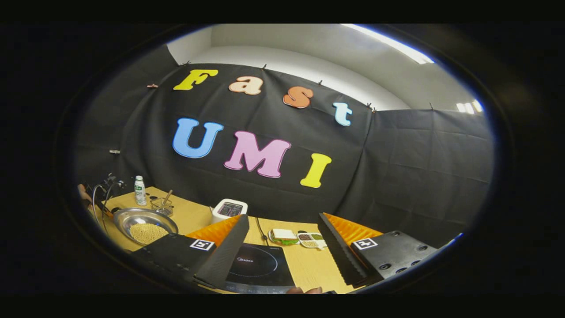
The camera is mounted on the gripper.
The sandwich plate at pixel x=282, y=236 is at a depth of 57.1 cm.
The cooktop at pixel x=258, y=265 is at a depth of 33.5 cm.
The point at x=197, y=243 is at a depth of 6.2 cm.
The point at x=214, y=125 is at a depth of 76.1 cm.
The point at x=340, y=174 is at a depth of 99.1 cm.
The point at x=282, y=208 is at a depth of 92.6 cm.
